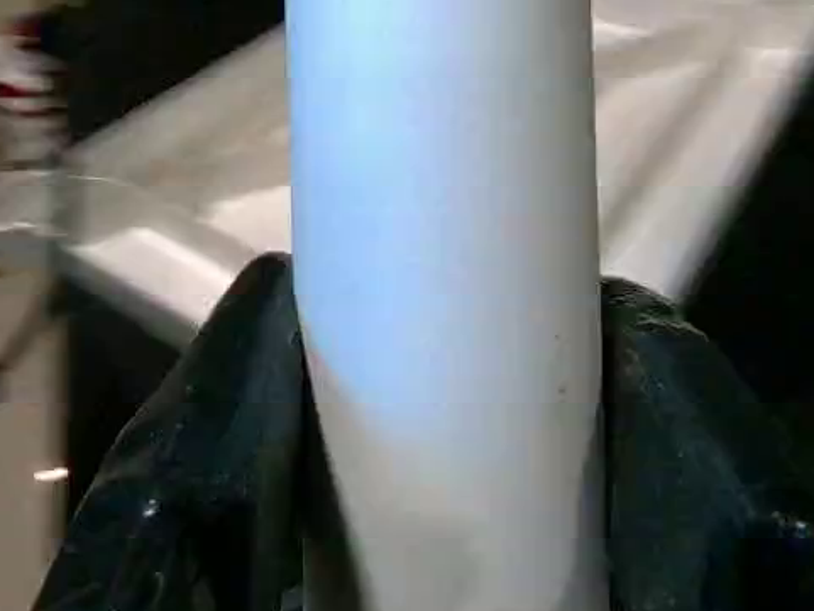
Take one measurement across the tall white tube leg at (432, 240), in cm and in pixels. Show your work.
Actual size: about 4.0 cm
Edges: (293, 245), (594, 235)
Size in pixels = sqrt((594 - 293)^2 + (245 - 235)^2) = 301 px
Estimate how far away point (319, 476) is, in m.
0.09
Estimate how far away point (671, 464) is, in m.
0.07
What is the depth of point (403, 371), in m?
0.08
